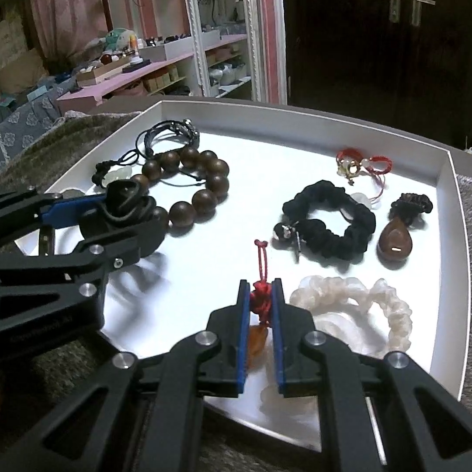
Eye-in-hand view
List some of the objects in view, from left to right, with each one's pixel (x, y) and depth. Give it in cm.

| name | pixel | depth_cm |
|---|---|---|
| pink desk | [85, 99] | 97.1 |
| brown wooden bead bracelet | [206, 164] | 22.8 |
| red string bracelet | [260, 297] | 11.6 |
| white tray | [271, 154] | 25.7 |
| white bead bracelet | [314, 294] | 12.9 |
| brown teardrop pendant | [395, 243] | 16.4 |

